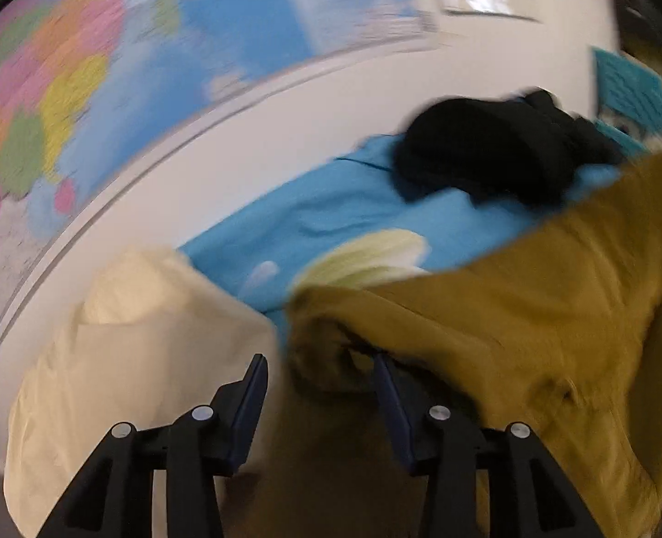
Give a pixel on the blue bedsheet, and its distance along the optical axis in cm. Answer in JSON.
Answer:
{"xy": [318, 211], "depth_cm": 28.7}

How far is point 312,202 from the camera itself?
284 mm

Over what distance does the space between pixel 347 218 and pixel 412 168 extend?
0.284 feet

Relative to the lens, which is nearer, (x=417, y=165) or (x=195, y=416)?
(x=195, y=416)

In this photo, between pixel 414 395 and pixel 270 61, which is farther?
pixel 270 61

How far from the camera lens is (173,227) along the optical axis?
25.7 centimetres

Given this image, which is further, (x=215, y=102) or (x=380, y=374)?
(x=215, y=102)

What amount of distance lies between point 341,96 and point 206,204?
0.172 m

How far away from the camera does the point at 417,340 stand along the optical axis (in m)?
0.105

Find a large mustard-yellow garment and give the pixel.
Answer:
[525,317]

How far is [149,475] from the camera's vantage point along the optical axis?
0.055 m

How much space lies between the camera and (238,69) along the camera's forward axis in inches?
7.56

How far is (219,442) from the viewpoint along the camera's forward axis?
65 millimetres

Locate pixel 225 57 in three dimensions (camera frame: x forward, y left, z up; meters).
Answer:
(0.180, 0.085, 0.181)

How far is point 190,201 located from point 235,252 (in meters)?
0.071

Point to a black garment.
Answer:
[479,156]

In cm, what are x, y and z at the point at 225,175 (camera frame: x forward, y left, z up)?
(25.2, 10.0, 9.1)

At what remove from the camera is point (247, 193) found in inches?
10.66

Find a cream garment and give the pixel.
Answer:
[134, 340]

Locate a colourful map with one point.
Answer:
[42, 110]

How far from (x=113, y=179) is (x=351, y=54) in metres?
0.254

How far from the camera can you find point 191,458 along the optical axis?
0.054 m
